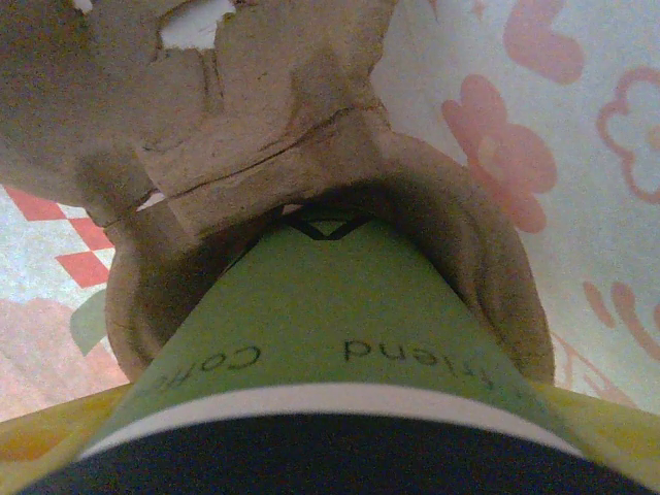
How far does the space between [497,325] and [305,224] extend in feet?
0.191

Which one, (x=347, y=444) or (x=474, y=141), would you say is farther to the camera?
(x=474, y=141)

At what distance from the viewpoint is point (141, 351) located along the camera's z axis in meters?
0.118

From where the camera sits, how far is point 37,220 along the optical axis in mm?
141

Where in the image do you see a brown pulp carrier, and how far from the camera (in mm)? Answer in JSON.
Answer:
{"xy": [268, 112], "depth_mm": 105}

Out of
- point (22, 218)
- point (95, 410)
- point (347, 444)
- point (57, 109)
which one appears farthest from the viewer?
point (22, 218)

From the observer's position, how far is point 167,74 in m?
0.109

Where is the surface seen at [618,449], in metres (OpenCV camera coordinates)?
(0.045, 0.031, 0.062)

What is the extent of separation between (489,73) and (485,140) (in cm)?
1.9

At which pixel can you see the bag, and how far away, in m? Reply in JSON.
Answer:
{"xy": [423, 180], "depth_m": 0.095}

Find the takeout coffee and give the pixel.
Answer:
(330, 308)

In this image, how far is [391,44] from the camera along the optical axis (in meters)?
0.118

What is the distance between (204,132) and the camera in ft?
0.355

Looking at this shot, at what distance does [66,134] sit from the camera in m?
0.097

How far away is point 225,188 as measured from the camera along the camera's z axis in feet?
0.353

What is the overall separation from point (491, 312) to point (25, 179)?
4.79 inches

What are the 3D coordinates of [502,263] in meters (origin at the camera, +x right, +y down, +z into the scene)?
(0.045, 0.004, 0.102)

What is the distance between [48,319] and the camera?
15.4 cm

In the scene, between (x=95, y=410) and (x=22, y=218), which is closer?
(x=95, y=410)
